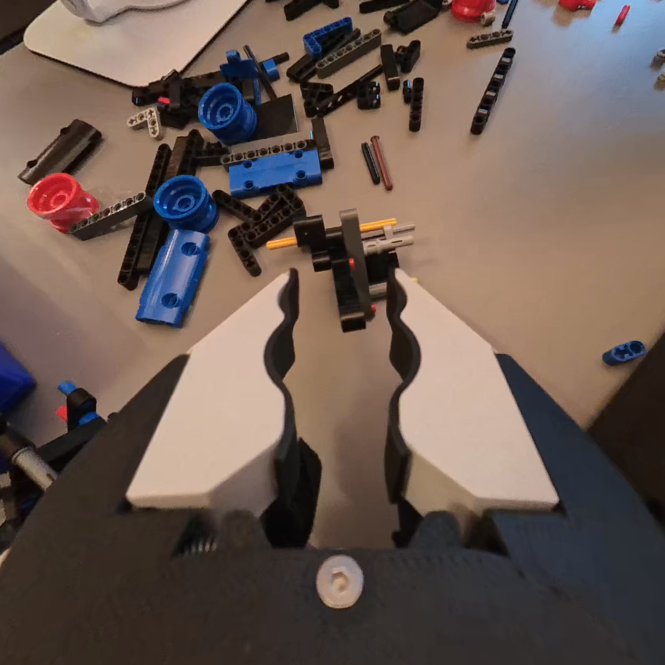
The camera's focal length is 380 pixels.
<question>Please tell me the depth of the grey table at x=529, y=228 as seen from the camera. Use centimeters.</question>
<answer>20.3 cm</answer>
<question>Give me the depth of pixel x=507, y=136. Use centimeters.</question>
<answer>22.6 cm</answer>
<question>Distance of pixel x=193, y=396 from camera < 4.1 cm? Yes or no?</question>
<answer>No</answer>
